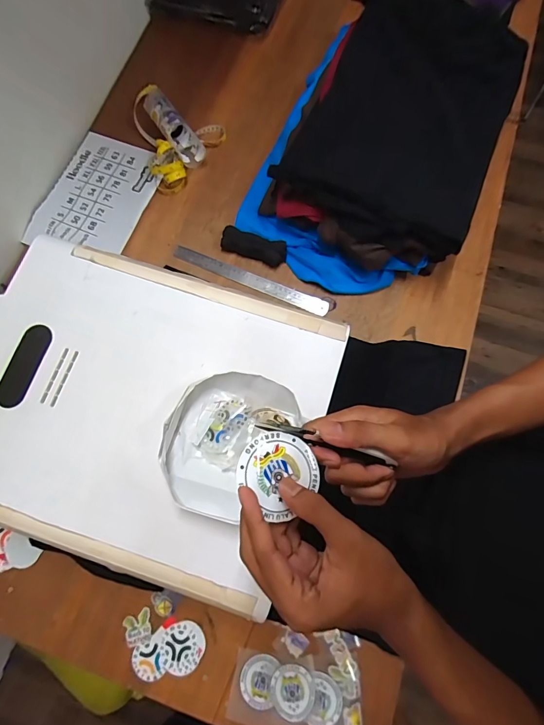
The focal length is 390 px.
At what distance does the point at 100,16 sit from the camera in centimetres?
95.7

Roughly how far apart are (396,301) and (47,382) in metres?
0.615

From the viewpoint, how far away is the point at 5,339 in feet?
1.836

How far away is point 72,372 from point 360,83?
0.796 meters

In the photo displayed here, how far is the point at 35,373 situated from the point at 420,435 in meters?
0.512

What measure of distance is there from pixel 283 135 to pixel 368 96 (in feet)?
0.667

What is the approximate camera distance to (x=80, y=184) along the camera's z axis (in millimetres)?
831

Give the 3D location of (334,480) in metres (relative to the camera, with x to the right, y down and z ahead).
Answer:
(0.051, 0.097, 0.319)

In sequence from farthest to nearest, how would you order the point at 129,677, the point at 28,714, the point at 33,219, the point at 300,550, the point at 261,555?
the point at 28,714, the point at 33,219, the point at 129,677, the point at 300,550, the point at 261,555

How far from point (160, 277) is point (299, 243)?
302mm

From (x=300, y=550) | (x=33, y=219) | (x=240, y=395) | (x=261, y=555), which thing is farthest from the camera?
(x=33, y=219)

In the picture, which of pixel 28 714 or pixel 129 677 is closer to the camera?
pixel 129 677

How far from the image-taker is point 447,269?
76.3cm

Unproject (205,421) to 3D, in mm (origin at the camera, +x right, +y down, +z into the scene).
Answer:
(-89, 79, 517)

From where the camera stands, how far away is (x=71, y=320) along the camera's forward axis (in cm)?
55.9

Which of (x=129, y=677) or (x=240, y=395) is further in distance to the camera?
(x=129, y=677)

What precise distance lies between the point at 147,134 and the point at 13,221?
47.7 centimetres

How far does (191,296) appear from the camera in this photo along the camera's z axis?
0.571m

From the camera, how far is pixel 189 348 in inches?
21.87

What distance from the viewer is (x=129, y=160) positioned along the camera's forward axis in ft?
2.760

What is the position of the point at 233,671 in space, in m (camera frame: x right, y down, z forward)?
(-0.059, 0.473, 0.596)

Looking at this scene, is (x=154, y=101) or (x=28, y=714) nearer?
(x=154, y=101)

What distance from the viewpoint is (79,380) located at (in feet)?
1.795
